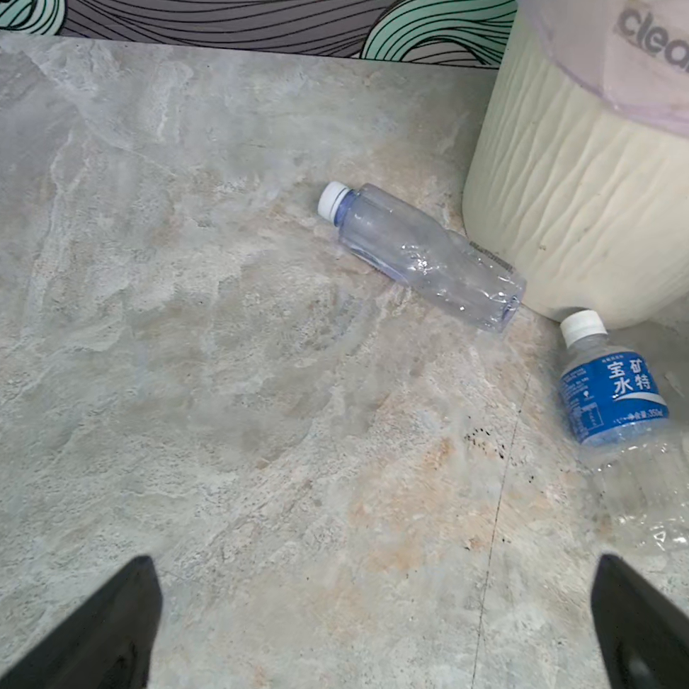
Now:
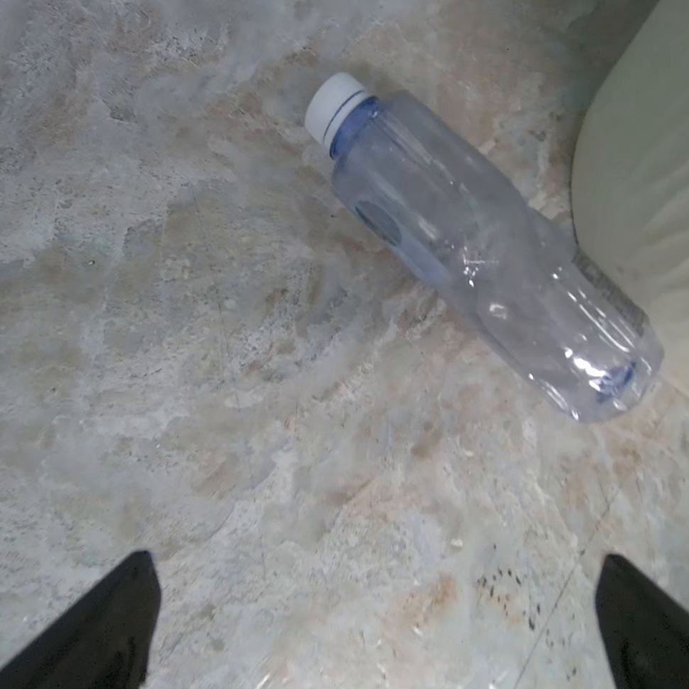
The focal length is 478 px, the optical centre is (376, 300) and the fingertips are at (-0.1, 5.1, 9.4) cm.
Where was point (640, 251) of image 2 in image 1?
[501, 237]
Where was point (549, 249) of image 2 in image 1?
[462, 246]
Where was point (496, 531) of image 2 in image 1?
[468, 408]
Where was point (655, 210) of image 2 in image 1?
[501, 212]
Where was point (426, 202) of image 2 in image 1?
[394, 231]
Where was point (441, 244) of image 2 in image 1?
[406, 251]
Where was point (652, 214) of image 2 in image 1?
[500, 216]
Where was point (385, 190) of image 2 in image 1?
[370, 230]
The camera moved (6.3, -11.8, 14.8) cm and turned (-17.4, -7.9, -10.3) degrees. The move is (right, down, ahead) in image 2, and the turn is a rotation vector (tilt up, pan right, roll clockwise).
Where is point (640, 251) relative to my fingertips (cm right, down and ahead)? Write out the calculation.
In image 1: (501, 237)
Lens distortion: small
With the camera's turn undone = (501, 237) rotated by (17.4, 7.9, 10.3) degrees = (614, 105)
Disparity in y = 105 − 251 = -146 px
Pixels from centre = 105 − 300 = -195 px
Depth = (focal length × move down − pixels from centre × move ahead) / disparity = (478 × (-11.8) − (-195) × 14.8) / (-146) = (-5640.4 − (-2886)) / (-146) = -2754.4 / (-146) = 18.9 cm
Right of the camera = (x − centre x) × depth / focal length = (640 − 376) × 18.9 / 478 = 10.4 cm
Down from the camera = (y − centre y) × depth / focal length = (251 − 300) × 18.9 / 478 = -1.9 cm
Offset = (right, down, depth) − fingertips = (10.4, -1.9, 18.9) − (-0.1, 5.1, 9.4) = (10.5, -7.0, 9.5) cm
Would closing now pinch that exact spot? no
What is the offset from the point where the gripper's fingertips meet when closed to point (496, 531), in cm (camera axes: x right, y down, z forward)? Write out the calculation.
In image 1: (468, 408)
Lens distortion: small
With the camera's turn undone = (468, 408) rotated by (17.4, 7.9, 10.3) degrees = (527, 283)
Disparity in y = 283 − 531 = -248 px
Pixels from centre = 283 − 300 = -17 px
Depth = (focal length × move down − pixels from centre × move ahead) / disparity = (478 × (-11.8) − (-17) × 14.8) / (-248) = (-5640.4 − (-251.6)) / (-248) = -5388.8 / (-248) = 21.7 cm
Right of the camera ≈ 5.5 cm
Down from the camera ≈ 9.8 cm
Offset = (right, down, depth) − fingertips = (5.5, 9.8, 21.7) − (-0.1, 5.1, 9.4) = (5.6, 4.7, 12.3) cm
Would closing now pinch that exact spot? no
